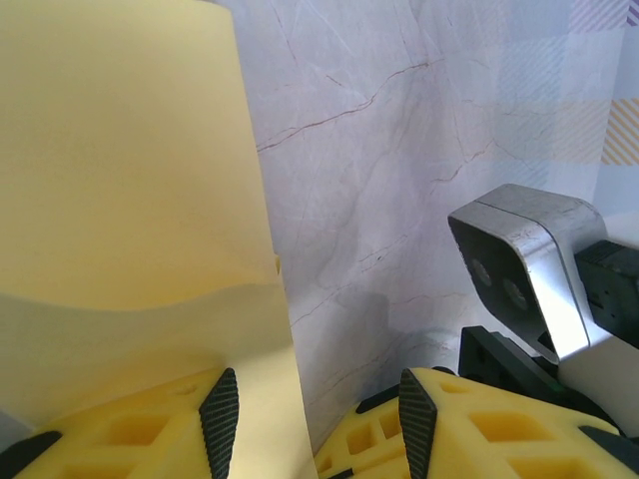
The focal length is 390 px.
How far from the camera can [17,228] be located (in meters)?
0.060

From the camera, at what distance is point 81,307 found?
0.227 feet

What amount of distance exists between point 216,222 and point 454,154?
0.124 m

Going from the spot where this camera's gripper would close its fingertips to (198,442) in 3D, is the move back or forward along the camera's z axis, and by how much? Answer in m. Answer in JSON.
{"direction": "back", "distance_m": 0.026}

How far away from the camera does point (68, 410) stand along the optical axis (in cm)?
7.1

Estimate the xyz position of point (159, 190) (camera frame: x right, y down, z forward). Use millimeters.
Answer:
(-30, -10, 76)

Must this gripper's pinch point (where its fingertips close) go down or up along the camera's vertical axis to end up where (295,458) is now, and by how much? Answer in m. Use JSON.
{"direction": "down", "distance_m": 0.033}

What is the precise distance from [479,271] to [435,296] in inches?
2.44

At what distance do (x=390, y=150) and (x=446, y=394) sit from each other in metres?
0.084

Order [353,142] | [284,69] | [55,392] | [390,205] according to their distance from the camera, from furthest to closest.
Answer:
1. [390,205]
2. [353,142]
3. [284,69]
4. [55,392]

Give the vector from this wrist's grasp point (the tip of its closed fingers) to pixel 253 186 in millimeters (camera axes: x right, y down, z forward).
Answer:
(-15, -48, 0)

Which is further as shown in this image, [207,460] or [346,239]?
[346,239]

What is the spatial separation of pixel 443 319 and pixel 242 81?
0.518ft

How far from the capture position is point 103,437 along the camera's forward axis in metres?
0.064

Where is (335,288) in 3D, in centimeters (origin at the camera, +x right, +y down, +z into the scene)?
(0.7, 1.5, 12.5)

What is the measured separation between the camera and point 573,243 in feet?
0.301

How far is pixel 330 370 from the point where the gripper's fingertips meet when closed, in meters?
0.040

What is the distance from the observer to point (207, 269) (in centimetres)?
8.7

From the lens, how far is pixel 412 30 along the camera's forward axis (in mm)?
130

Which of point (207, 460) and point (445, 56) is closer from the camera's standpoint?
point (207, 460)

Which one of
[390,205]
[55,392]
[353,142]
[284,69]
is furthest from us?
[390,205]

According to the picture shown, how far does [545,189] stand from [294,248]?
279mm

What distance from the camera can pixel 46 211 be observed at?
0.063 meters

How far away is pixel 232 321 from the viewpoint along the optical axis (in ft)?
0.307

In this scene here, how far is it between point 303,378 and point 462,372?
0.271 ft

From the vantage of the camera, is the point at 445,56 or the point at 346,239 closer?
the point at 346,239

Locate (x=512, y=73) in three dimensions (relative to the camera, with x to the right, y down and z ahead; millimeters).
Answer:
(106, -89, 207)
